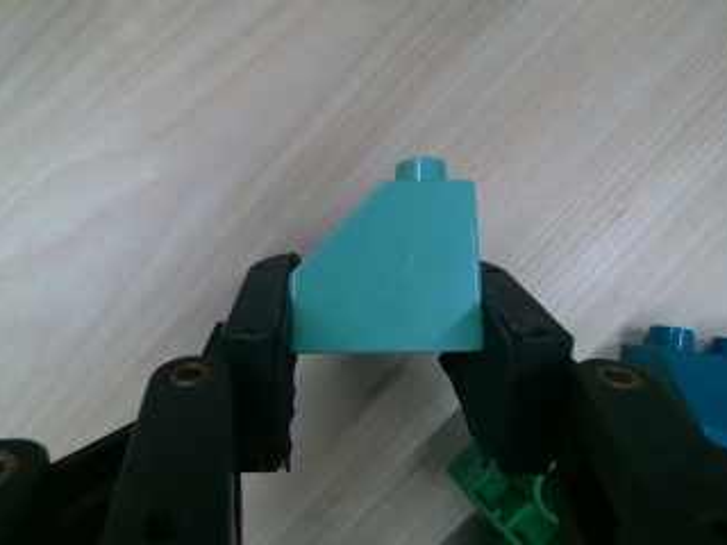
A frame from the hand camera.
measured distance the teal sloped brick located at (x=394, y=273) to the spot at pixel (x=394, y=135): 6.4 cm.
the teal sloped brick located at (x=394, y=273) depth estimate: 9.0 cm.
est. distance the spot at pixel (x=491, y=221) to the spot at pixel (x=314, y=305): 6.9 cm.
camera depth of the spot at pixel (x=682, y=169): 14.3 cm.
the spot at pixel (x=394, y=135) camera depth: 14.0 cm.
